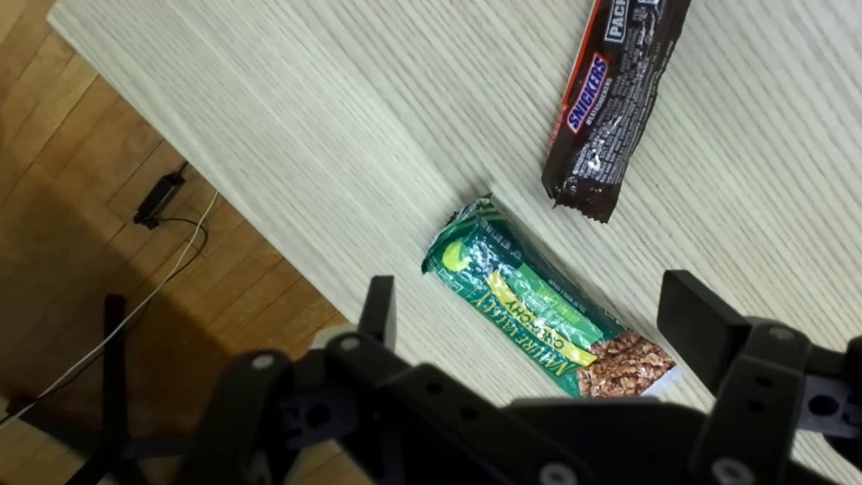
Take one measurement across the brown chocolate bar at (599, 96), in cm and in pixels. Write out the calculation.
Actual size ~ 3.6 cm
Opposite edges: (567, 86), (651, 113)
Size in pixels = sqrt((651 - 567)**2 + (113 - 86)**2) = 88 px
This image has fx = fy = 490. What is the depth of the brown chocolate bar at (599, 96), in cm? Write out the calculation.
Depth = focal length * actual size / size in pixels = 490 * 3.6 / 88 = 20.0 cm
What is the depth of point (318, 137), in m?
0.24
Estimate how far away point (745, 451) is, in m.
0.07
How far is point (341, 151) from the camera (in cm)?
24.1
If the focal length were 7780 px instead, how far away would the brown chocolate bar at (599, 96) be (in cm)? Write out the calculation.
Depth = focal length * actual size / size in pixels = 7780 * 3.6 / 88 = 318.3 cm
